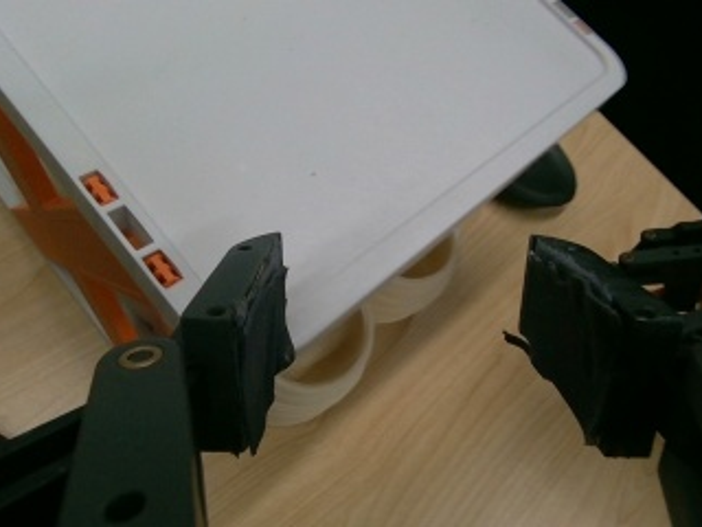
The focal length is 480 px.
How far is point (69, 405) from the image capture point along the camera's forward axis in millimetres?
243

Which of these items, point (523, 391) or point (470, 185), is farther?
point (523, 391)

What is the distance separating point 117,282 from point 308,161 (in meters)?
0.069

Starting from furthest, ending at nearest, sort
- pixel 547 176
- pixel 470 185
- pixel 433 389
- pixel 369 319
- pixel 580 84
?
pixel 547 176 > pixel 433 389 > pixel 369 319 > pixel 580 84 > pixel 470 185

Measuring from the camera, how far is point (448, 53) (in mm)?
193

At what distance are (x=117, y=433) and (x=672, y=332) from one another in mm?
75

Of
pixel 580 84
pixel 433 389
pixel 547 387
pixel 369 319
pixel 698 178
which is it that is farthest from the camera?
pixel 698 178

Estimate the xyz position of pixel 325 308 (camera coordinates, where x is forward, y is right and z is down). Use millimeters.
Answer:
(126, -7, 12)

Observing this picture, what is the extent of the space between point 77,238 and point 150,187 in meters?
0.052

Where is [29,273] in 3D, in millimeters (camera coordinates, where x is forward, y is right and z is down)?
(266, -179, 6)

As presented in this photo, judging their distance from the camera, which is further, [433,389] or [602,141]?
[602,141]

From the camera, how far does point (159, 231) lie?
119mm

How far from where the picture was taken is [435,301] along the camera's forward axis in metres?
0.344

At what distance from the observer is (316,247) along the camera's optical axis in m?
0.134

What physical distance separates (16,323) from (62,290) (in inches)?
1.07

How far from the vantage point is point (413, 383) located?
1.013 ft

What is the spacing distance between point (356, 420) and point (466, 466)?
76mm

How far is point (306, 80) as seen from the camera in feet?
0.530

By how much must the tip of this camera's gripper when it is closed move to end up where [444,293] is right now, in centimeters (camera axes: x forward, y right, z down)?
(23.8, 5.7, 2.0)

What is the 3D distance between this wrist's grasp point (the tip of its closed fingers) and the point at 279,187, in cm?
4.9

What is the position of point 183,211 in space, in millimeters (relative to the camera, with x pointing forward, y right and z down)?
(125, -44, -14)

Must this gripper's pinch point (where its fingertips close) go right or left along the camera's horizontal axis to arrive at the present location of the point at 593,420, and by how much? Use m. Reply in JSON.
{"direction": "right", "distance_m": 0.028}

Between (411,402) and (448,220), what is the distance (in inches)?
7.17

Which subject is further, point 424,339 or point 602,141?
point 602,141

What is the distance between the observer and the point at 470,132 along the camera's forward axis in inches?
6.88

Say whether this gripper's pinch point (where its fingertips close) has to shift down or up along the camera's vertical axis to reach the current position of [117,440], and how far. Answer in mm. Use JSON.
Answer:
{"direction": "down", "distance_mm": 18}

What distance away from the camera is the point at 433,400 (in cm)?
30.7
